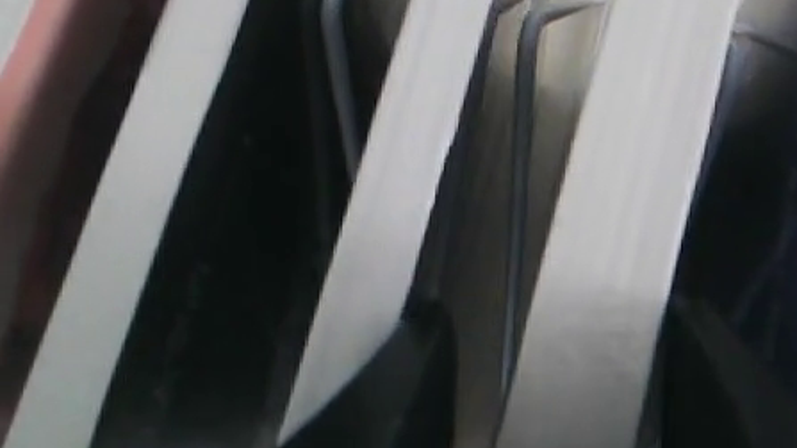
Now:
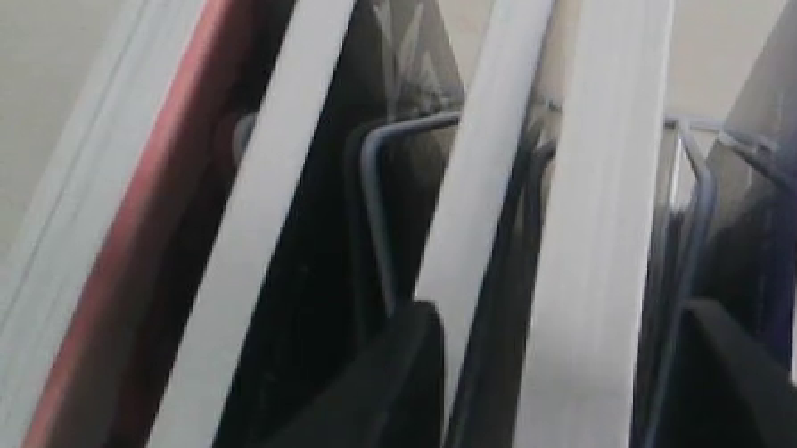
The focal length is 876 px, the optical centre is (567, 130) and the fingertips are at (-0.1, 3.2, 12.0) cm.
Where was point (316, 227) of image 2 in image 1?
[262, 90]
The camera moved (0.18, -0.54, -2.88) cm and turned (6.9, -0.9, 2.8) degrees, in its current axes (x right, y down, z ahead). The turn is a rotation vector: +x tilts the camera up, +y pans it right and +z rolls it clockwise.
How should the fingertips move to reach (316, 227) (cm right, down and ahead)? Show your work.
Same point in image 1: (262, 90)
Lens distortion: small
With the camera's turn undone = (262, 90) rotated by (-6.9, 0.9, -2.8) degrees = (278, 210)
Parallax in x = 278 − 316 = -38 px
Pixels from centre = 278 − 567 = -289 px
Depth = (focal length × move right − pixels from centre × move ahead) / parallax = (876 × 0.18 − (-289) × (-2.88)) / (-38) = (157.68 − 832.32) / (-38) = -674.64 / (-38) = 17.8 cm
Right of the camera = (x − centre x) × depth / focal length = (316 − 567) × 17.8 / 876 = -5.1 cm
Down from the camera = (y − centre y) × depth / focal length = (227 − 130) × 17.8 / 876 = 2.0 cm
From the fingertips = (right, down, depth) − fingertips = (-5.1, 2.0, 17.8) − (-0.1, 3.2, 12.0) = (-5.0, -1.2, 5.8) cm
Would the fingertips close on that exact spot? no
